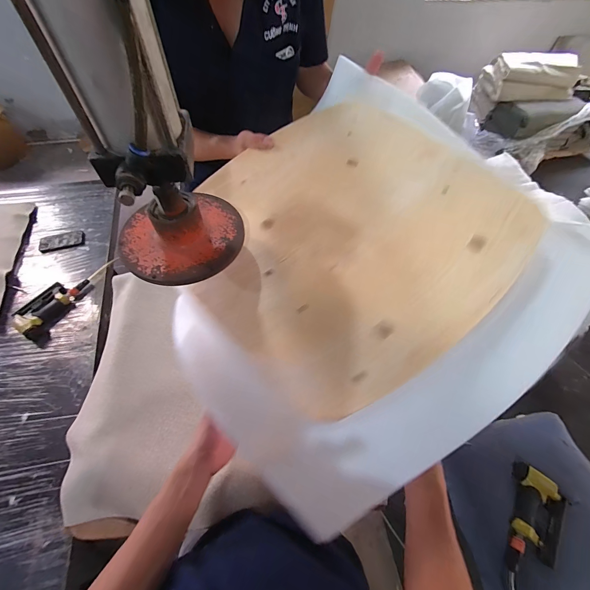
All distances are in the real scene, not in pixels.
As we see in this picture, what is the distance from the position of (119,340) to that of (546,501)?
1.222 meters

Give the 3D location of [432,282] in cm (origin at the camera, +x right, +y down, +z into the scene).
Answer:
(16.5, -1.5, 34.7)

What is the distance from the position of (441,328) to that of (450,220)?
155 millimetres

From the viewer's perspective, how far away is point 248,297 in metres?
0.378

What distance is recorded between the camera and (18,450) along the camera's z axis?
0.824 meters

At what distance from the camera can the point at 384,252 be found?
367 millimetres

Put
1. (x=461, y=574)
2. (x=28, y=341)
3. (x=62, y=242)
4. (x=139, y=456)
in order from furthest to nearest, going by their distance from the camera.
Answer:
1. (x=62, y=242)
2. (x=28, y=341)
3. (x=139, y=456)
4. (x=461, y=574)

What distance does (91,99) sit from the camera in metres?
0.203

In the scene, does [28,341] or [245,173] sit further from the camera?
[28,341]

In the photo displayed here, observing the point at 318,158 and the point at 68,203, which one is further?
the point at 68,203

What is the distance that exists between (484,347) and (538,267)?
0.463ft

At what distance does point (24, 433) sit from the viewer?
85.5cm

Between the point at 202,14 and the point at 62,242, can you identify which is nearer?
the point at 202,14

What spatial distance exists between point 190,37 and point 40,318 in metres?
1.046

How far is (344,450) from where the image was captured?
1.233ft

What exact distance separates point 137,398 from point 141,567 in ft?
1.055

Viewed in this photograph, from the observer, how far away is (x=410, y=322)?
0.328 meters

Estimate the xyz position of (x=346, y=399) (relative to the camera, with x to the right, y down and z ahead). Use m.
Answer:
(0.055, 0.112, 0.309)

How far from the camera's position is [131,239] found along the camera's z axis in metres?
0.344

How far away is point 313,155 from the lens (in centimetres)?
46.9

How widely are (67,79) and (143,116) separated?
0.158 ft

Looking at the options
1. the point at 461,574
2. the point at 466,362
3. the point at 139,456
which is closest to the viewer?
the point at 466,362

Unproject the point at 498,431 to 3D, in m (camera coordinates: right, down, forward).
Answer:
(0.596, 0.399, 0.846)
